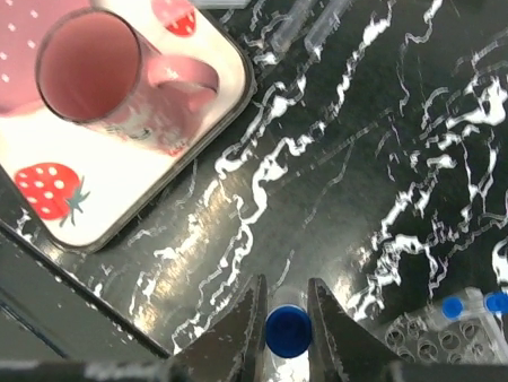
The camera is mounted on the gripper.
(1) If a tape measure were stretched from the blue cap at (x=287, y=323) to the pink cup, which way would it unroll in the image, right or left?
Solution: left
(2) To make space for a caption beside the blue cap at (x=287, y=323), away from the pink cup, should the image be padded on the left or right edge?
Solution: right
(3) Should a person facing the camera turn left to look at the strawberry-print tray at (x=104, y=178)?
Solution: no
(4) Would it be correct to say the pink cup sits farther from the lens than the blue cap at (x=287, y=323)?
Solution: yes
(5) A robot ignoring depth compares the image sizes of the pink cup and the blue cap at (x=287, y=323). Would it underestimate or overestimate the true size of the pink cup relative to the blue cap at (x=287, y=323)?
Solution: underestimate
